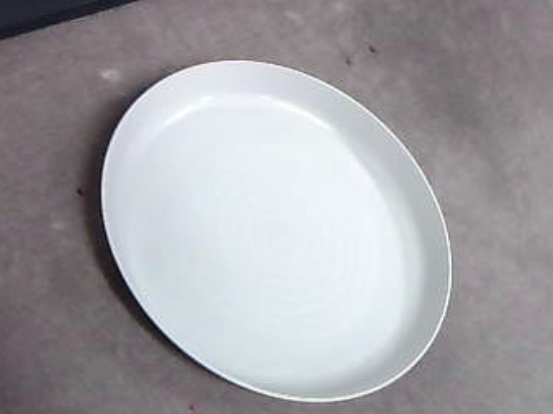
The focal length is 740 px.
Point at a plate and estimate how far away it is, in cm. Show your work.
Pixel: (174, 118)
Opposite edges: (141, 96), (411, 367)
Size in the image = √((411 - 141)² + (367 - 96)²) = 383 px
Physical size ≈ 18.7 cm
Depth = focal length × physical size / size in the image = 740 × 18.7 / 383 = 36.1 cm
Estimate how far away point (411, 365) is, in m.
0.38
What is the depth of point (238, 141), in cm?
38.9
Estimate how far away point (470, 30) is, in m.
0.53
